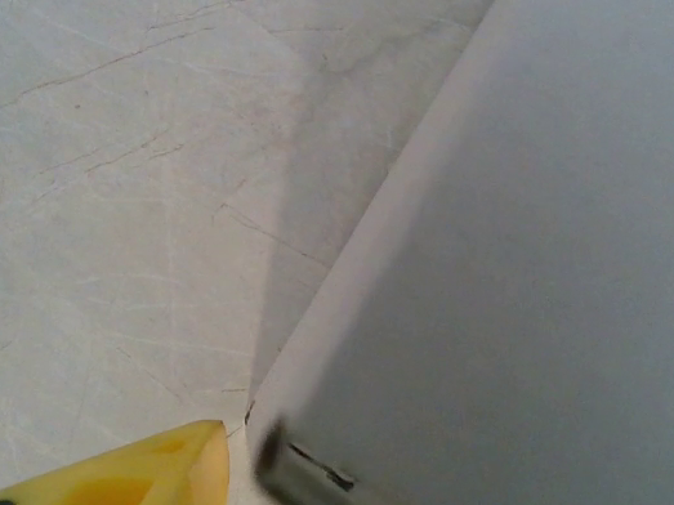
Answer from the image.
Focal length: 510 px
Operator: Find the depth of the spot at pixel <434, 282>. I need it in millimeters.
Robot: 140mm
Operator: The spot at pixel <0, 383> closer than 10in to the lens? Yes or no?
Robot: Yes
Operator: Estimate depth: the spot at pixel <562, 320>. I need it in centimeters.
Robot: 14.0cm
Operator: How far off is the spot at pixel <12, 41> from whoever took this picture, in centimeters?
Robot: 15.6cm
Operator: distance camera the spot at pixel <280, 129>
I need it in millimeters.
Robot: 168mm
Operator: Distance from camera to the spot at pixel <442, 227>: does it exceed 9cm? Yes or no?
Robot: Yes
